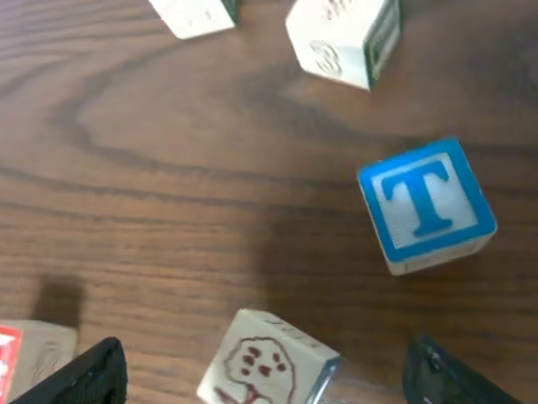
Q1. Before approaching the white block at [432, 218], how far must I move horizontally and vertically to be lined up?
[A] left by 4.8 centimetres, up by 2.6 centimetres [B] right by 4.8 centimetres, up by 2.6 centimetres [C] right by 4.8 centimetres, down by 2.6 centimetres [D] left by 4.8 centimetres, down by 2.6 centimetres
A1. B

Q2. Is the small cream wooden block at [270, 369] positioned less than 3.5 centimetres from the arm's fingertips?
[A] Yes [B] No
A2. A

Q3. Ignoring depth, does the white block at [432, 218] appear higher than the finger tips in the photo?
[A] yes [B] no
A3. A

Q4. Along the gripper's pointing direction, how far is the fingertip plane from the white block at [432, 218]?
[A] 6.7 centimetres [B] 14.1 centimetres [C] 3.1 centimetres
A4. C

